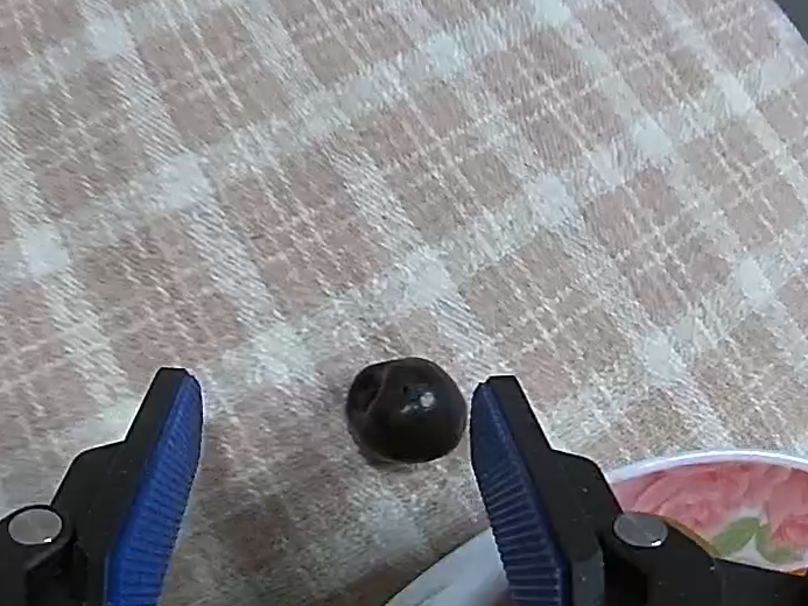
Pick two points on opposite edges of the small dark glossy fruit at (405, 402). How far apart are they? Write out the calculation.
Physical size ≈ 2.1 cm
Endpoints: (405, 358), (405, 462)
Size in the image = 462 - 358 = 104 px
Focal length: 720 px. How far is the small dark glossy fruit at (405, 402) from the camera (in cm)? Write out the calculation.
Depth = focal length · physical size / size in the image = 720 · 2.1 / 104 = 14.5 cm
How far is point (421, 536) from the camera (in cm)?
14.8
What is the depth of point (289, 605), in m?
0.141
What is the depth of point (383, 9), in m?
0.194
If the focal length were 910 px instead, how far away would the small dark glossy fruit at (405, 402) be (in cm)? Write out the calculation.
Depth = focal length · physical size / size in the image = 910 · 2.1 / 104 = 18.4 cm
